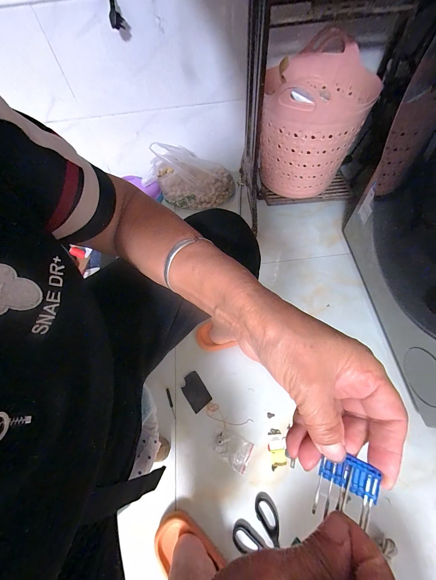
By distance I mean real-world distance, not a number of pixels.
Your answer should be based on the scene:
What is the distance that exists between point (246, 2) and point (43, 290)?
35.81 inches

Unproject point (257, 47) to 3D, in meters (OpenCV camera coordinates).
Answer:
(0.118, -0.716, 0.708)

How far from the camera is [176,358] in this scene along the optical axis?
25.19 inches

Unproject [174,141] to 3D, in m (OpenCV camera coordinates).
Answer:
(-0.174, -0.597, 0.963)

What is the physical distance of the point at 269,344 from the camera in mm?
155

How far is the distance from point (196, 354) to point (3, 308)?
52.8cm

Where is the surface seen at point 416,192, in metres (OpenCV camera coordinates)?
(0.572, -0.281, 0.691)

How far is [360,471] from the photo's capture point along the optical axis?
146mm

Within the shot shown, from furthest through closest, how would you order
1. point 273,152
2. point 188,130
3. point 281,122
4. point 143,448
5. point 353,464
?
point 188,130 > point 273,152 > point 281,122 > point 143,448 > point 353,464

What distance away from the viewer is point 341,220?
32.65 inches

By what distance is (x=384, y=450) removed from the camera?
14.0 cm

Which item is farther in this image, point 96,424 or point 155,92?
point 155,92

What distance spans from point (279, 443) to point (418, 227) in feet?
2.342

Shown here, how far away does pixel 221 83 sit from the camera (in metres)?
0.815

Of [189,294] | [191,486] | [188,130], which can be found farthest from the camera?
[188,130]

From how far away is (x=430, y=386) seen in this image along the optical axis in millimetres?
514

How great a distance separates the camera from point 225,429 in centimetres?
56.2

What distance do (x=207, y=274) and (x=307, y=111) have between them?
0.622 meters

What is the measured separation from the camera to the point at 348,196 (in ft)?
2.875

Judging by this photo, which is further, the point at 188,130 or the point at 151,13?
the point at 188,130

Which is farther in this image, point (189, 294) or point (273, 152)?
point (273, 152)

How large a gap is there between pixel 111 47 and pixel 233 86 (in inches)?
15.56

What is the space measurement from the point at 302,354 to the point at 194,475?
53.2cm
